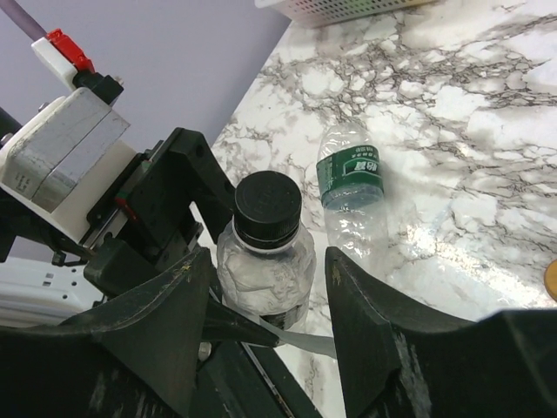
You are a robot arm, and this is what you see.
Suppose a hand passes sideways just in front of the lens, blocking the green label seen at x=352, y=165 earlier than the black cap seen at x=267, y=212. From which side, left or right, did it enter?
right
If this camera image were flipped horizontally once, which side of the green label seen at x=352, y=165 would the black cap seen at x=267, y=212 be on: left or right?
right
